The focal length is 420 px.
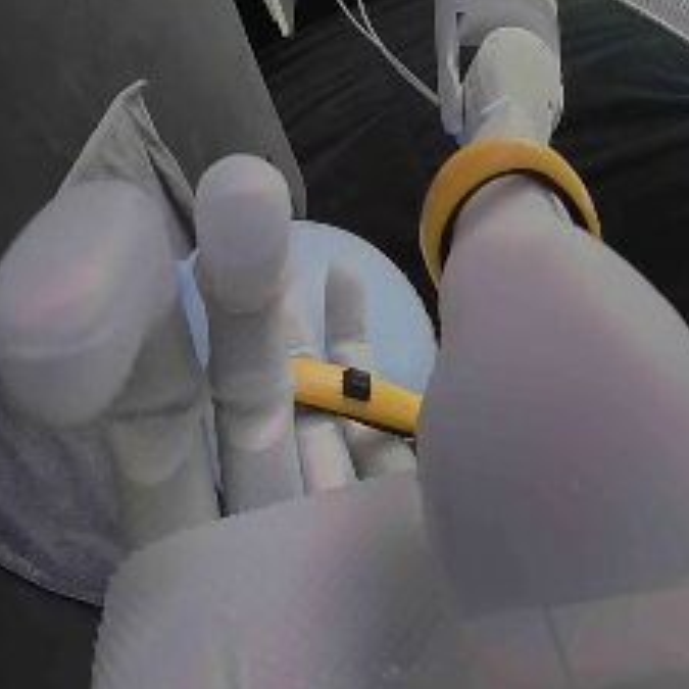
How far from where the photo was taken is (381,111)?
1578 millimetres

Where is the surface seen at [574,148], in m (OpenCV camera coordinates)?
(0.731, -0.508, 1.126)

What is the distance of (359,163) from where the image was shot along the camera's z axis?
1438 millimetres

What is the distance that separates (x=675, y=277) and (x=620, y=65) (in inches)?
37.11

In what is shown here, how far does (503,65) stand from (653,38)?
1819 millimetres

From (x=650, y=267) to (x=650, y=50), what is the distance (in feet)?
3.546

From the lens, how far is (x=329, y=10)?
2.408m

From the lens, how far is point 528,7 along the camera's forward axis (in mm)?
281

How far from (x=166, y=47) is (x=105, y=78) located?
12.3 cm

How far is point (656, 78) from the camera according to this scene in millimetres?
1144

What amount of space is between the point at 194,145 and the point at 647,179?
1.221 meters

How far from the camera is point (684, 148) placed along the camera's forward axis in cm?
95.3

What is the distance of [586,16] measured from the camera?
150.8cm

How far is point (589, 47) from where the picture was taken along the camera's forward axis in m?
1.370

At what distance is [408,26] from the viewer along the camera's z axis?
192.6cm

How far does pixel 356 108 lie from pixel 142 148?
1.530 metres

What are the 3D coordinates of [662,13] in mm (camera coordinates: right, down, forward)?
(1399, -1211, 1232)

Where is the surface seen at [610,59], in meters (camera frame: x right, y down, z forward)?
(1.071, -0.949, 1.288)
